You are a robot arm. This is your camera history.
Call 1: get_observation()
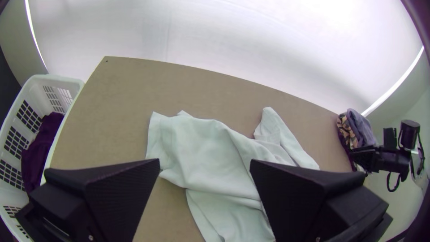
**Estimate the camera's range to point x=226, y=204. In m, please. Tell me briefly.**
It's about 0.27 metres away.

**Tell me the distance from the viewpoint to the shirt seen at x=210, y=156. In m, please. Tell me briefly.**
0.28 metres.

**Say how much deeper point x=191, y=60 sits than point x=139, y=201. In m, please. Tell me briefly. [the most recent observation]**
Around 0.39 metres, I think.

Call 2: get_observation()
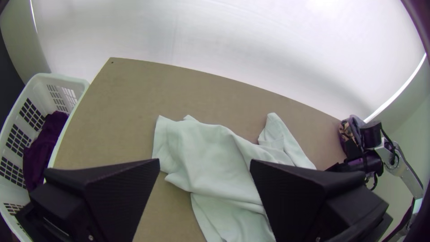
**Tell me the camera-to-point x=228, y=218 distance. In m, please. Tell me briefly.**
Close to 0.26 metres.

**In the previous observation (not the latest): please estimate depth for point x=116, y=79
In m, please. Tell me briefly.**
The camera is 0.36 metres from point x=116, y=79.

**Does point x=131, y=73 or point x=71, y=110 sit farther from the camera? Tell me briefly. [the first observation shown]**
Point x=131, y=73, I'd say.

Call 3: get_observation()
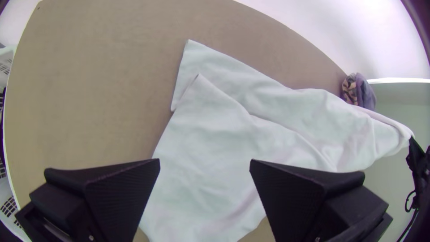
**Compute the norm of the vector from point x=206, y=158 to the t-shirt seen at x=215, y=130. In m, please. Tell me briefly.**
roughly 0.04 metres

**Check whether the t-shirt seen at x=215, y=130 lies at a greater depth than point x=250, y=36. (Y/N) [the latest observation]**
N

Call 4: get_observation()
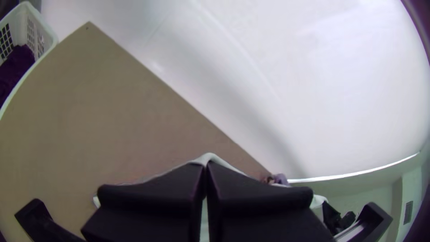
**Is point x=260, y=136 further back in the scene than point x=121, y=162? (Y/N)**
Y

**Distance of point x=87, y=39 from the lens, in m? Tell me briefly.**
Roughly 0.28 metres from the viewpoint.

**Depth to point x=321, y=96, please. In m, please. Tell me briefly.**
Maybe 0.36 metres.

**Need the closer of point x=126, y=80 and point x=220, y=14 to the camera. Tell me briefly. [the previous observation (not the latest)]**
Pretty sure it's point x=126, y=80.

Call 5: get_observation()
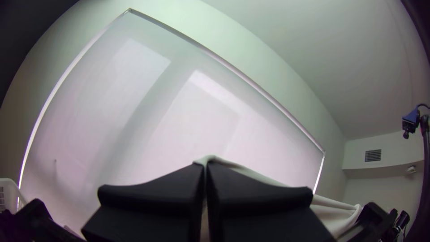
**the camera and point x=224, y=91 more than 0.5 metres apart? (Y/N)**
Y

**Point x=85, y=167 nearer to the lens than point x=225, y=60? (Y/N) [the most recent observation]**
Y

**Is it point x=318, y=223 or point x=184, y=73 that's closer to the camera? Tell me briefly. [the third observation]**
The nearer one is point x=318, y=223.

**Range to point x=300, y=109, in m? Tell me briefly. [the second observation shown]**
The depth is 0.47 metres.

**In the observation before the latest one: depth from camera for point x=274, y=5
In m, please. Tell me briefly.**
Depth: 0.22 metres.

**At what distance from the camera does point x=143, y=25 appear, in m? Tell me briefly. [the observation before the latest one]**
0.33 metres or so.

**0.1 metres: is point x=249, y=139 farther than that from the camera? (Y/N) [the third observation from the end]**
Y

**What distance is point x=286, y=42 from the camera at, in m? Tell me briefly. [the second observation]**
The camera is 0.37 metres from point x=286, y=42.

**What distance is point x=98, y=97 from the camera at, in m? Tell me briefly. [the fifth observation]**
It's 0.63 metres away.

